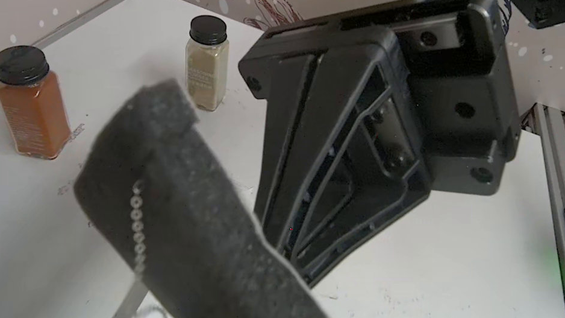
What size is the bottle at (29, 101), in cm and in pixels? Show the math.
Physical size ≈ 11.1 cm
Edges: (16, 46), (44, 158)
Size in the image = sqrt((44 - 16)^2 + (158 - 46)^2) = 115 px
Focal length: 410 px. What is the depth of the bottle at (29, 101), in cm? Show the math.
Depth = focal length * physical size / size in the image = 410 * 11.1 / 115 = 39.6 cm
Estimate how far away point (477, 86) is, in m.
0.13
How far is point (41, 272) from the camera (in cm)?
35.2
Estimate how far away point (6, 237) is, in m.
0.37
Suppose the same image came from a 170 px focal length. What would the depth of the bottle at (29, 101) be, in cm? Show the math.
Depth = focal length * physical size / size in the image = 170 * 11.1 / 115 = 16.4 cm
